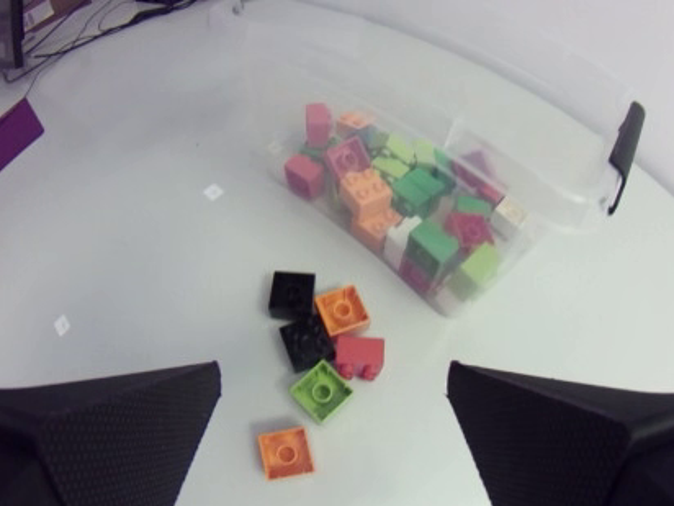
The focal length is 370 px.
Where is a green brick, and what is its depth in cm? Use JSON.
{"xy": [323, 392], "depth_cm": 24.7}
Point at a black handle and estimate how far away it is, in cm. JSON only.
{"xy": [624, 149], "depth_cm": 13.3}
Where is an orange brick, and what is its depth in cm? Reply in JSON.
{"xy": [282, 444], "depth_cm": 22.4}
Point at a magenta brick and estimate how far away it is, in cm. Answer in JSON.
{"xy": [305, 172], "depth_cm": 30.3}
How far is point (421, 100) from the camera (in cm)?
14.5
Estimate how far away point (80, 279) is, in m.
0.30
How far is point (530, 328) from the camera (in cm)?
28.5
